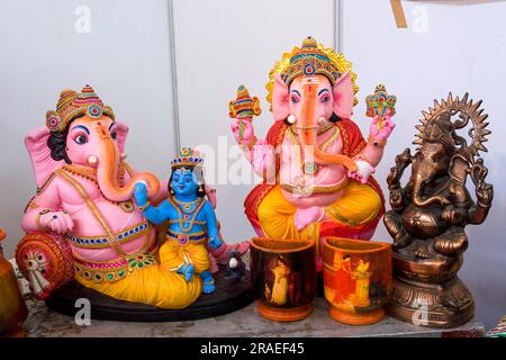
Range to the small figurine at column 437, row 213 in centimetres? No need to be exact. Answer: About 106 cm.
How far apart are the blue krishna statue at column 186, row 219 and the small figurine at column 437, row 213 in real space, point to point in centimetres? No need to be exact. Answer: About 36 cm.
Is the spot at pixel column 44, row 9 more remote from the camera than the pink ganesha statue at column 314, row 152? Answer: Yes.
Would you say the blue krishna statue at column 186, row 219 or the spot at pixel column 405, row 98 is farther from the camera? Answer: The spot at pixel column 405, row 98.
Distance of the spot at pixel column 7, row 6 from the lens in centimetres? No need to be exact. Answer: About 131 cm.
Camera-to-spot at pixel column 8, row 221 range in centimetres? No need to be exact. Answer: About 133 cm.
